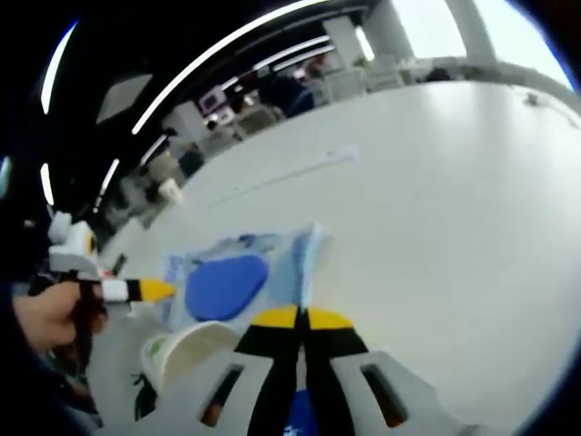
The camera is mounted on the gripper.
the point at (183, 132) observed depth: 418.8 centimeters
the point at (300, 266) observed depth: 15.0 centimeters
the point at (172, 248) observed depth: 32.5 centimeters
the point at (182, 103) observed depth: 381.1 centimeters
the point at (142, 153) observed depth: 368.5 centimeters
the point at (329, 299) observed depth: 13.0 centimeters
